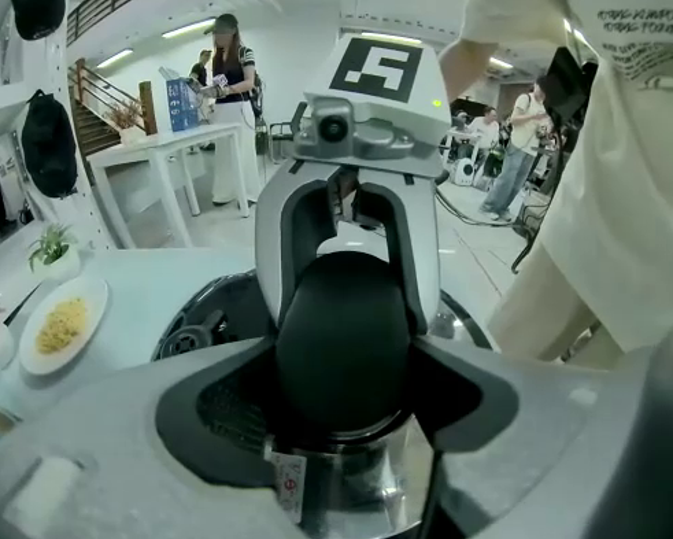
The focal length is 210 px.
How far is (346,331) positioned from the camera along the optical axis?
8.2cm

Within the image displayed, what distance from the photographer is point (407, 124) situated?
0.102m

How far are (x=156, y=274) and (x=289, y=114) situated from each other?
4.051m

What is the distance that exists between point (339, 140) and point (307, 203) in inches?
1.72

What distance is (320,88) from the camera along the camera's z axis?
96 millimetres

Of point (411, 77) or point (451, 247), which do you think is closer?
point (411, 77)

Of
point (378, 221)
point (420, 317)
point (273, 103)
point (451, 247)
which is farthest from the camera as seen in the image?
point (273, 103)

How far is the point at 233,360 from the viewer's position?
0.268 ft

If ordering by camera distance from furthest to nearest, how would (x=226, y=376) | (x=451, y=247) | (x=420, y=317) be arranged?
(x=451, y=247) → (x=420, y=317) → (x=226, y=376)

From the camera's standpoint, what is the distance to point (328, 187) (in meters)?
0.120

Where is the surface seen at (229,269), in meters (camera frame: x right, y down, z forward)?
(-0.135, 0.003, 0.248)

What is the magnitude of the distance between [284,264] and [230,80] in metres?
1.839

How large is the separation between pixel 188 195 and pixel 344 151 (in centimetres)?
197.2

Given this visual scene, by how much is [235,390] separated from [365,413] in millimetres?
54

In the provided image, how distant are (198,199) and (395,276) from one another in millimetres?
2413

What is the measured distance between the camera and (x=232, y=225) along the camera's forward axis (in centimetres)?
158.6

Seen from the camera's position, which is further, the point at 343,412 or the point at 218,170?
the point at 218,170

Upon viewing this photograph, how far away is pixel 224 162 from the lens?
1505mm

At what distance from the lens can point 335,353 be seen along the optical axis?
9.5 centimetres

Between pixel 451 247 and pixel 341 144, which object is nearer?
pixel 341 144

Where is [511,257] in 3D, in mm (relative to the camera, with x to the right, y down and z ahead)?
(1424, -52, 1384)

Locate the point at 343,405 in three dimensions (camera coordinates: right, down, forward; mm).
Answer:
(3, 58, 82)

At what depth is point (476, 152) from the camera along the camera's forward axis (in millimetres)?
2453
